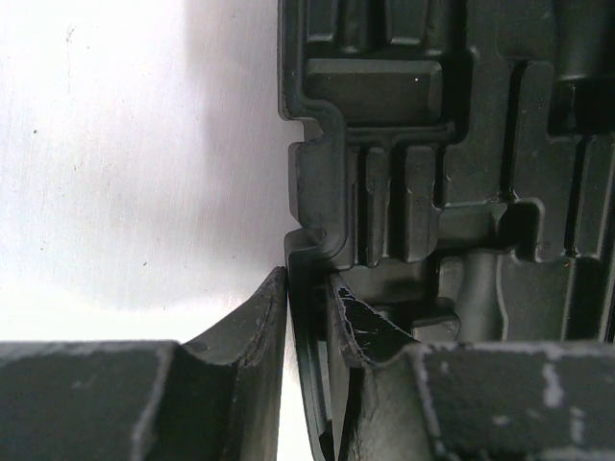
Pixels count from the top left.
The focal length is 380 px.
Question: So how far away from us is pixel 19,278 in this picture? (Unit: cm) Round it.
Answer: 13

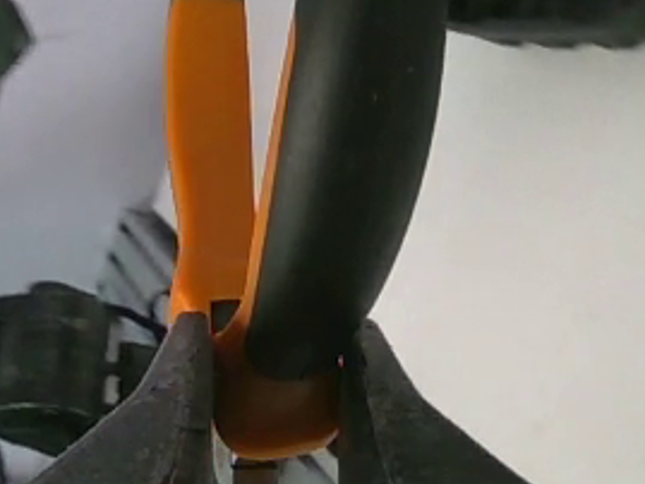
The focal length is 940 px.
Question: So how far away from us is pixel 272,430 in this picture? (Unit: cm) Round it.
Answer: 13

